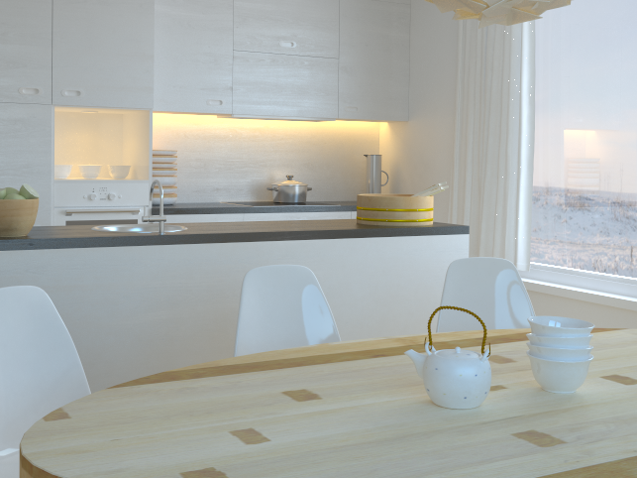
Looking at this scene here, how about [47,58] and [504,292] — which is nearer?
[504,292]

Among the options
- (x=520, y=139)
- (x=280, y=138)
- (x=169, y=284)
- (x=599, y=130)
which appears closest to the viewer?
(x=169, y=284)

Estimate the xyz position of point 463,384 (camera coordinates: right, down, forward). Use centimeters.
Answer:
(30, 30, 186)

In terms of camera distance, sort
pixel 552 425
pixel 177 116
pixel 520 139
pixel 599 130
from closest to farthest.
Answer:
pixel 552 425 < pixel 599 130 < pixel 520 139 < pixel 177 116

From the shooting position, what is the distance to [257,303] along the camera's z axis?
2889 millimetres

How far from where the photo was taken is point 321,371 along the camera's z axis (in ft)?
7.24

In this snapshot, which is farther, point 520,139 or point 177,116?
point 177,116

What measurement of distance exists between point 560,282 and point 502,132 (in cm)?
96

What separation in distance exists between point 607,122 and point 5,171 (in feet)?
11.1

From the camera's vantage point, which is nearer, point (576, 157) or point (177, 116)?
point (576, 157)

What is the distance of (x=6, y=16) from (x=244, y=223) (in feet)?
6.28

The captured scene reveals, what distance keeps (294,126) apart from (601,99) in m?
2.31

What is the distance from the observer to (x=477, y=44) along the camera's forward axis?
555 cm

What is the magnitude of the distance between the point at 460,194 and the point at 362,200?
1716 millimetres

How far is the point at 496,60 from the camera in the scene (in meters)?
5.39

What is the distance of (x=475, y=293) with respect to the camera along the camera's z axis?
326 cm

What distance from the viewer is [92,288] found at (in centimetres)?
335

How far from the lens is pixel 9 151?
16.0 feet

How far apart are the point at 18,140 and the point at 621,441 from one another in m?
4.02

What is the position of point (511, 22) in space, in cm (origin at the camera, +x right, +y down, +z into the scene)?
(47, -52, 209)

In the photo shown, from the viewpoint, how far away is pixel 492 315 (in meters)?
3.26

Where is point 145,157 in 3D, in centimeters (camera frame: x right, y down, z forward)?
(-106, -50, 535)

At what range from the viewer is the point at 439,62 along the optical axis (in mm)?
6039
